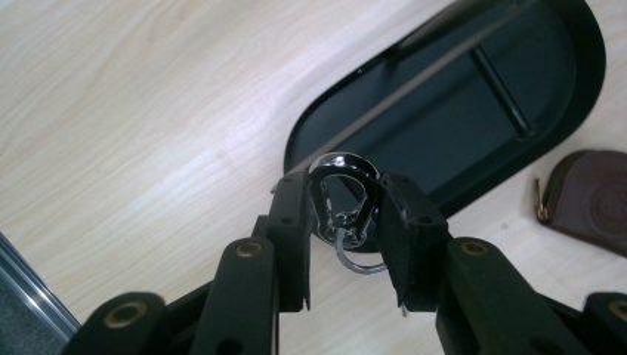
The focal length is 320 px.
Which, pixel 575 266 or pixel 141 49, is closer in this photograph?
pixel 141 49

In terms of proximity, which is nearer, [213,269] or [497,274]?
[497,274]

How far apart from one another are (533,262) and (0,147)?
1.706 feet

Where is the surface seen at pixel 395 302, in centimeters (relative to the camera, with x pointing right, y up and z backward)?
(8.2, -12.6, -32.2)

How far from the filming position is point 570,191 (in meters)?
0.284

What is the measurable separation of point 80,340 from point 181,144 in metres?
0.269

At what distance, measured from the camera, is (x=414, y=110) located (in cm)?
29.5

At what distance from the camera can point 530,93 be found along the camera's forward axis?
11.61 inches

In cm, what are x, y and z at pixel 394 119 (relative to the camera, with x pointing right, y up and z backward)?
(7.4, 5.4, -29.6)

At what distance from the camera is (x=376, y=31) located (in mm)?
287

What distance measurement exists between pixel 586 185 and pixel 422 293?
297 millimetres

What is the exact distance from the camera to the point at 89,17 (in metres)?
0.279

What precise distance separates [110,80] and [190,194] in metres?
0.124

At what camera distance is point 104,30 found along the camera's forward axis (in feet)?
0.922

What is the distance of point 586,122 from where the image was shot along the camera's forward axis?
0.988ft

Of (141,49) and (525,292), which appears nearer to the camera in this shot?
(525,292)

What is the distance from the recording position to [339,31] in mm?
286
